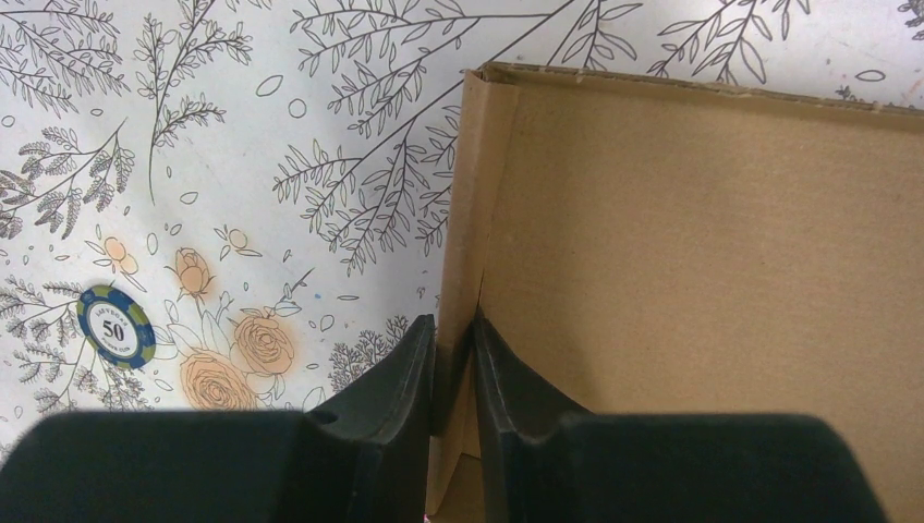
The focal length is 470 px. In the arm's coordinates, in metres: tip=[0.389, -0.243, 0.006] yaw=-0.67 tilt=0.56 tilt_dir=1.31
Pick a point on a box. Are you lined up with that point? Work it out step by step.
Box: at (684, 244)
Where the gripper would land: (460, 319)
Offset right in the image ≈ 0.063 m
Offset up in the image ≈ 0.032 m
Image right, in the arm's axes = (cos(yaw), sin(yaw)) = (cos(-0.67), sin(-0.67)) = (0.784, -0.621)
Image up, in the arm's axes = (-sin(yaw), cos(yaw)) = (0.621, 0.784)
Move = offset right * image right + offset up * image up = 0.063 * (0.784, -0.621) + 0.032 * (0.621, 0.784) = (0.069, -0.014) m
New position = tip + move = (0.389, -0.243) + (0.069, -0.014) = (0.458, -0.257) m
Length of the move = sqrt(0.069^2 + (-0.014)^2) = 0.070 m
Lined up (within 0.02 m)? 0.070 >= 0.02, so no
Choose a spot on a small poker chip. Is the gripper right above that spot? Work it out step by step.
Small poker chip: at (117, 327)
Where the gripper would land: (460, 319)
Offset right in the image ≈ -0.156 m
Offset up in the image ≈ -0.027 m
Image right, in the arm's axes = (cos(yaw), sin(yaw)) = (cos(-0.67), sin(-0.67)) = (0.784, -0.621)
Image up, in the arm's axes = (-sin(yaw), cos(yaw)) = (0.621, 0.784)
Move = offset right * image right + offset up * image up = -0.156 * (0.784, -0.621) + (-0.027) * (0.621, 0.784) = (-0.139, 0.076) m
New position = tip + move = (0.389, -0.243) + (-0.139, 0.076) = (0.250, -0.167) m
Length of the move = sqrt((-0.139)^2 + 0.076^2) = 0.158 m
Lined up (within 0.02 m)? 0.158 >= 0.02, so no
